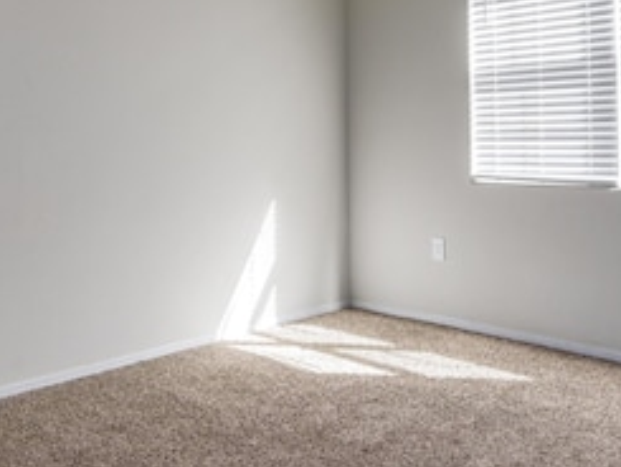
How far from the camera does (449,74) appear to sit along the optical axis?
13.4ft

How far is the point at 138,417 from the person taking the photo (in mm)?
3150

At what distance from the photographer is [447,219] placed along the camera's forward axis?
423 cm

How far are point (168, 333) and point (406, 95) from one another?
1743 millimetres

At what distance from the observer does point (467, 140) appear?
160 inches

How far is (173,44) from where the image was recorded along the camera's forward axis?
12.7ft

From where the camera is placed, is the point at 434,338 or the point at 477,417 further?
the point at 434,338

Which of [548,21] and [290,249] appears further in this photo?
[290,249]

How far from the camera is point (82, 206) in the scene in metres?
3.65

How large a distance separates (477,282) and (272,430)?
159 centimetres

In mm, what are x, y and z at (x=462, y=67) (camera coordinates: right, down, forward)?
(800, -869, 4037)

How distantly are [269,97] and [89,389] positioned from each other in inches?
67.1

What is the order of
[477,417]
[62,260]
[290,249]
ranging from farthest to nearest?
[290,249]
[62,260]
[477,417]

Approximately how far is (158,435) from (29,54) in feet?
5.39

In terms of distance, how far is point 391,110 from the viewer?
4.43m

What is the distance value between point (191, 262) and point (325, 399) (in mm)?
1170

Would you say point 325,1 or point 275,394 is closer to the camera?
point 275,394

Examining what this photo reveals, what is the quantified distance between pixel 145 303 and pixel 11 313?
2.04 feet

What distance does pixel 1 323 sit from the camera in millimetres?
3463

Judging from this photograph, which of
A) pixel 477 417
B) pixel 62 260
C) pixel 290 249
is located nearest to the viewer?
pixel 477 417

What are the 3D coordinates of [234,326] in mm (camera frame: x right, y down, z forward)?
(-370, 455, 4274)

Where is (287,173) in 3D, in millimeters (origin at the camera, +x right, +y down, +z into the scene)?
(-113, -339, 4430)

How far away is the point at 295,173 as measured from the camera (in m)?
4.46
